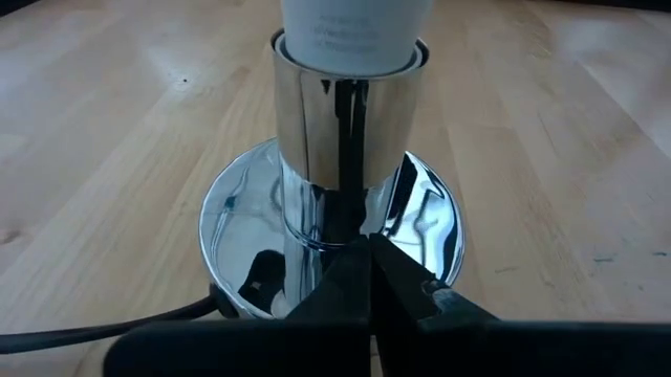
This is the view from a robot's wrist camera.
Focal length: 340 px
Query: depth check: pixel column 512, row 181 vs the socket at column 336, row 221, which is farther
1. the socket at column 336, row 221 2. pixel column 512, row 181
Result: 2
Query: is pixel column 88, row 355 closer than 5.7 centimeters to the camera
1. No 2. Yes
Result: 1
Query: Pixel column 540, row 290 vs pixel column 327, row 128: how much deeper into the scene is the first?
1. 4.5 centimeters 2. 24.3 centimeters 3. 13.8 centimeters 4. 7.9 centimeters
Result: 1
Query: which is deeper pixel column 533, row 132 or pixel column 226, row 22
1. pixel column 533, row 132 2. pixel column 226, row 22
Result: 2
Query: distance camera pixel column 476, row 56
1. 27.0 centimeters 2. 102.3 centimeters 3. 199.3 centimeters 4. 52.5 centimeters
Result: 1
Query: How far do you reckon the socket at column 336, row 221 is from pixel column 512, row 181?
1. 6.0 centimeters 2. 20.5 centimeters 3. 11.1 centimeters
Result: 3
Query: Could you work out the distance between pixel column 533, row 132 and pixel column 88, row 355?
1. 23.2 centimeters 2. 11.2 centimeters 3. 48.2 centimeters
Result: 1
